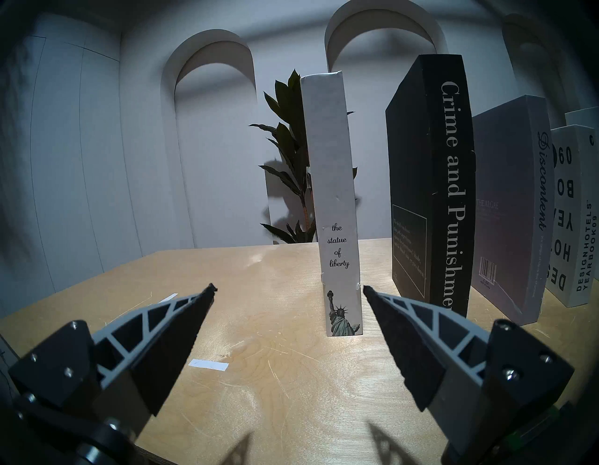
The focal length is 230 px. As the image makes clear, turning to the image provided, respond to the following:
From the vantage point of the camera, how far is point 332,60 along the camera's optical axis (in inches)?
59.15

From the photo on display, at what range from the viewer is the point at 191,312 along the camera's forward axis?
9.1cm

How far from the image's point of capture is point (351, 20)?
1.410m

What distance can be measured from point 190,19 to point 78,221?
5.577 feet

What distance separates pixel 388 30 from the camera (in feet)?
4.511

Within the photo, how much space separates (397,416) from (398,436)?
1.8cm

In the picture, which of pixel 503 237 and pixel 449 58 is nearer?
pixel 449 58

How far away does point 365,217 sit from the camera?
5.476 feet

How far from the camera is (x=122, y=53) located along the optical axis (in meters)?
1.549

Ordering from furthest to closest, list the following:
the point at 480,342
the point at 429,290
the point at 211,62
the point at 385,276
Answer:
the point at 211,62 > the point at 385,276 > the point at 429,290 > the point at 480,342

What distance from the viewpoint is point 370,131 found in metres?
1.549

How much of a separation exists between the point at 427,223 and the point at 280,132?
115.3 cm

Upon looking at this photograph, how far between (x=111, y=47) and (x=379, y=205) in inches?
101.03

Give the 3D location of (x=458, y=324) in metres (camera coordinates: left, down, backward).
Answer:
(-0.053, 0.030, -0.065)

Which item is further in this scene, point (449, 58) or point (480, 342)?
point (449, 58)

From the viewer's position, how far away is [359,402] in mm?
160

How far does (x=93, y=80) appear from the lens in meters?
1.348

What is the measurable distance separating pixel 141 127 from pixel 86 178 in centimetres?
58.7

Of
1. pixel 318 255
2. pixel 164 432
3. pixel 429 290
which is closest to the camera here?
pixel 164 432

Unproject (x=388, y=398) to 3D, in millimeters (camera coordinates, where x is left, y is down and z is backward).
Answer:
(-74, 130, -159)

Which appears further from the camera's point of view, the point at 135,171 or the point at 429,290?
the point at 135,171

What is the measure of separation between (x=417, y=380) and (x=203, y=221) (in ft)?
6.669

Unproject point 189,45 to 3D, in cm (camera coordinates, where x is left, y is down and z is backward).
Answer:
(82.4, -145.6, -154.2)
